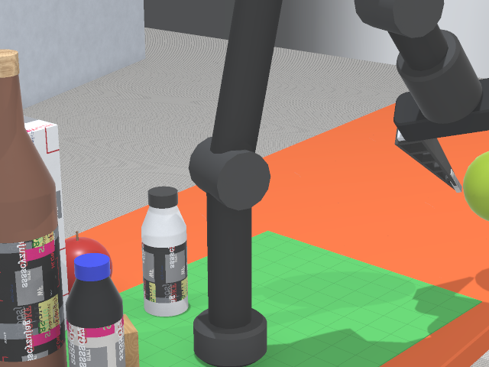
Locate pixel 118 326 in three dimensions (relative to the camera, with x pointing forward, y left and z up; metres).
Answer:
(0.889, 0.108, -0.121)

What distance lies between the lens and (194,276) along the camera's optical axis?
3.811 feet

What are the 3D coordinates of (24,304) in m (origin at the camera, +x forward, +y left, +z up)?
(0.882, 0.186, -0.102)

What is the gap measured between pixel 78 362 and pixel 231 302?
0.500ft

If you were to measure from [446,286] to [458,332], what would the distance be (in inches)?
4.26

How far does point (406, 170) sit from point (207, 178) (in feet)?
2.143

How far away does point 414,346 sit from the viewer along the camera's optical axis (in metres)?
1.007

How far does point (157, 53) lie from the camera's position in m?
6.206

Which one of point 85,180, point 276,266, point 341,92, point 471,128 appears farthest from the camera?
point 341,92

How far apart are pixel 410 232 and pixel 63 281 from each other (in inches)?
18.35

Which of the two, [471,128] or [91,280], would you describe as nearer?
[91,280]

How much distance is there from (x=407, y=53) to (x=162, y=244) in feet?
1.014

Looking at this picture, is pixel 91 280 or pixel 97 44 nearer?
pixel 91 280

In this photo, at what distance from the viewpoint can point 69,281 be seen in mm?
1069

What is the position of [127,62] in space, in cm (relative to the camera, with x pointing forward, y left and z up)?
(589.3, 66.2, 68.4)

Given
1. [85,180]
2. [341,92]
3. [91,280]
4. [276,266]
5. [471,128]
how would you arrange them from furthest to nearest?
1. [341,92]
2. [85,180]
3. [276,266]
4. [471,128]
5. [91,280]

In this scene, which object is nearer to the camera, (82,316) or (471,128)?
(82,316)

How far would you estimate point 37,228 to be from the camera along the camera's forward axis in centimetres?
86.8

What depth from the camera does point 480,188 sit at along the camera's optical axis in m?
1.082

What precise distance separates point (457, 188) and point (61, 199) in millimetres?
418

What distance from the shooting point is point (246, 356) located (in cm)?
96.3

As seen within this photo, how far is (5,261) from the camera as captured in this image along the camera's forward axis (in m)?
0.866

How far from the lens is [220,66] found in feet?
19.332
